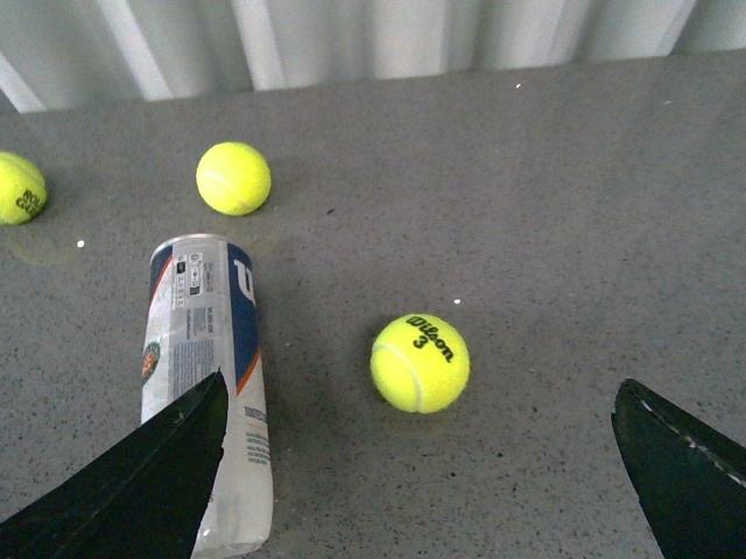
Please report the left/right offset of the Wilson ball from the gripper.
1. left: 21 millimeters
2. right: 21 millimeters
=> 2.
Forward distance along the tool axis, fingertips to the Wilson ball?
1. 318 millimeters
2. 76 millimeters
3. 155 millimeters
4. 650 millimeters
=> 3.
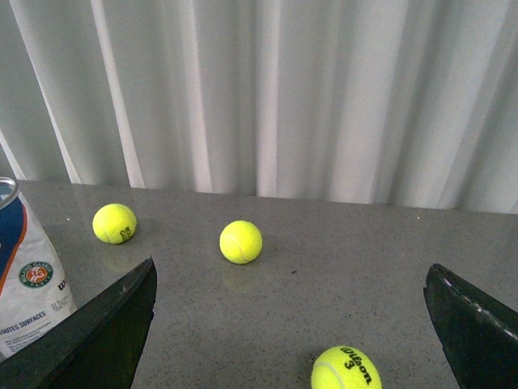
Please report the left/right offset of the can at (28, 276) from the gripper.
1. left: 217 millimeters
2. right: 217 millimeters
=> 1.
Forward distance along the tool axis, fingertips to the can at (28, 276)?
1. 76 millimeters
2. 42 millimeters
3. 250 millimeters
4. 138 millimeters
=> 4.
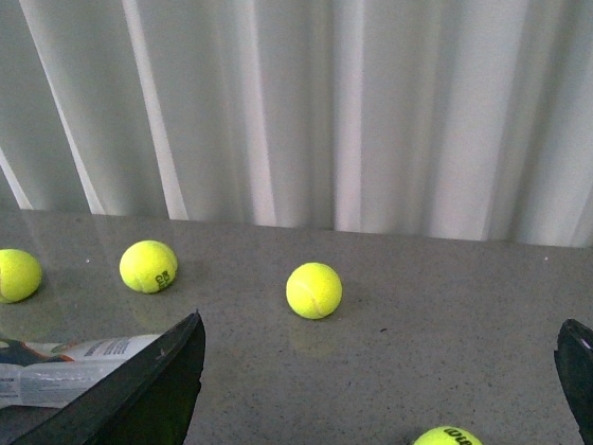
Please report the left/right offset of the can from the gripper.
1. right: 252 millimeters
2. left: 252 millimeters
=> 2.
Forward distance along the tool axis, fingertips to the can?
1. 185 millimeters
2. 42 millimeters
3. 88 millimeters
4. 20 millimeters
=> 1.
